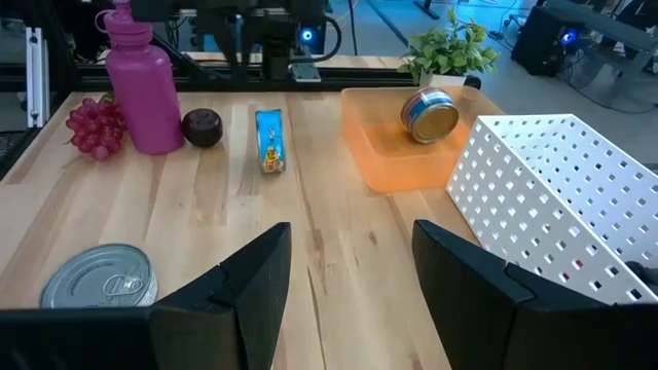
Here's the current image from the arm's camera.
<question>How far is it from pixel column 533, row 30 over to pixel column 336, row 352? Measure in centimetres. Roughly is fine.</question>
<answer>Approximately 367 cm.</answer>
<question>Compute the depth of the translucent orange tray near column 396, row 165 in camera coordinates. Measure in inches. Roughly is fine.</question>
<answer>Approximately 17 in.</answer>
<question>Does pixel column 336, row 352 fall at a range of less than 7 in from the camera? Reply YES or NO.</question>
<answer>NO.</answer>
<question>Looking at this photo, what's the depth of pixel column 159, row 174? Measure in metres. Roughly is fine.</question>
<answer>Approximately 0.45 m.</answer>
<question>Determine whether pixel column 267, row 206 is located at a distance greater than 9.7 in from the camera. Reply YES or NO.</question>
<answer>YES.</answer>
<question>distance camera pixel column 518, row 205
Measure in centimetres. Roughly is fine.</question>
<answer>Approximately 34 cm.</answer>
